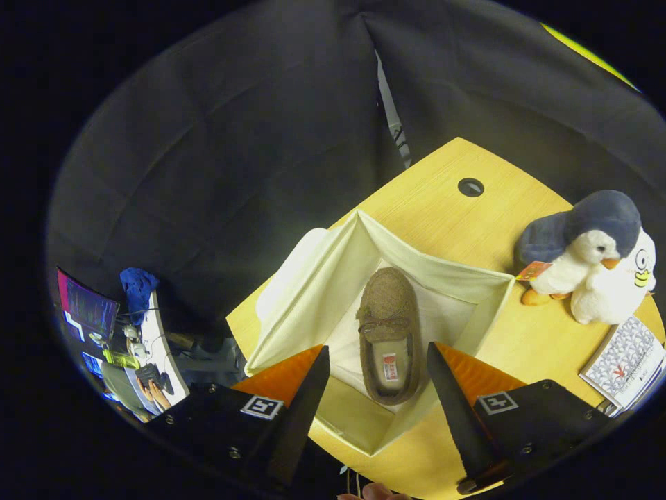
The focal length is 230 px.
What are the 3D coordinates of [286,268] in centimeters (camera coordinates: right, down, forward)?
(-10.1, 4.4, 47.9)

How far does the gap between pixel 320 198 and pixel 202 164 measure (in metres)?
0.463

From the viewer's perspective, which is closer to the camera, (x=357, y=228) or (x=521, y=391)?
(x=521, y=391)

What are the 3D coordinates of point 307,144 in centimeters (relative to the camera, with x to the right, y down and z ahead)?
(-9.3, -37.3, 63.5)

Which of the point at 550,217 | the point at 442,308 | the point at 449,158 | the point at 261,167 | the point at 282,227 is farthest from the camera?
the point at 282,227

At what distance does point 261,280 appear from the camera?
1.024 m

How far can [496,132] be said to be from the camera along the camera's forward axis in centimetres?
37.6

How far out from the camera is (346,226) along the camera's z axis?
0.262 m

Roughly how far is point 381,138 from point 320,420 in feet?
2.955

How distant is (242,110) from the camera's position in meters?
0.450

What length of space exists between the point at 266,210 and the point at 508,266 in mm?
726

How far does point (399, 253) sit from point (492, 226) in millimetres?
240

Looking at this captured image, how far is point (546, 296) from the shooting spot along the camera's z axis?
0.225 meters

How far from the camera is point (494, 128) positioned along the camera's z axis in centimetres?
37.0

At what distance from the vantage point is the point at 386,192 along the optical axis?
473mm

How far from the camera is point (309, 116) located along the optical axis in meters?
0.557

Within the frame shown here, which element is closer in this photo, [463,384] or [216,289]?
[463,384]

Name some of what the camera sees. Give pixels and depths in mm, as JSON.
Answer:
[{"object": "cream storage box", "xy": [316, 292], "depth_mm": 261}, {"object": "brown slipper", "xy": [389, 333], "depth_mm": 291}, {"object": "wooden desk", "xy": [440, 208], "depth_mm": 403}]
